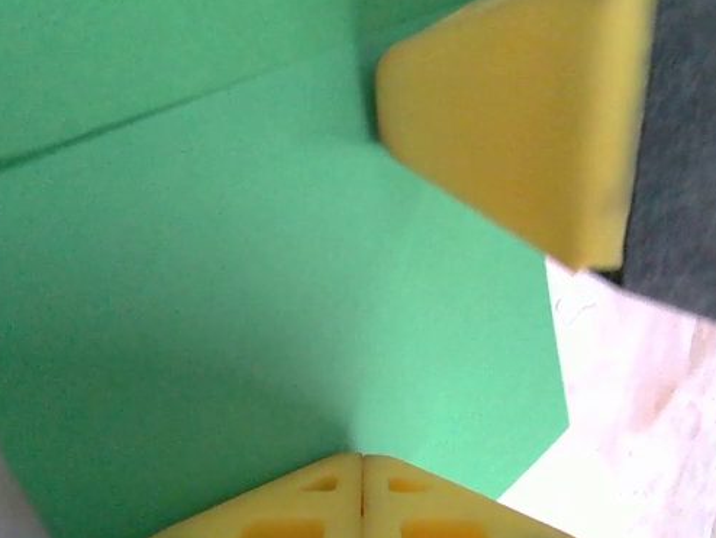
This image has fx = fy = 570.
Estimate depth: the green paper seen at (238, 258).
7.6 cm
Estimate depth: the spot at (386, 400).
9.7 cm
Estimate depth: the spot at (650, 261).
6.3 cm
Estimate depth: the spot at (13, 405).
6.2 cm
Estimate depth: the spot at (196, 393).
7.5 cm
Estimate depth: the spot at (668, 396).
17.1 cm
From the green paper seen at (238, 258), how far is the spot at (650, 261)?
5.0 cm
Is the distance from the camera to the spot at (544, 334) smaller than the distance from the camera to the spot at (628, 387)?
yes
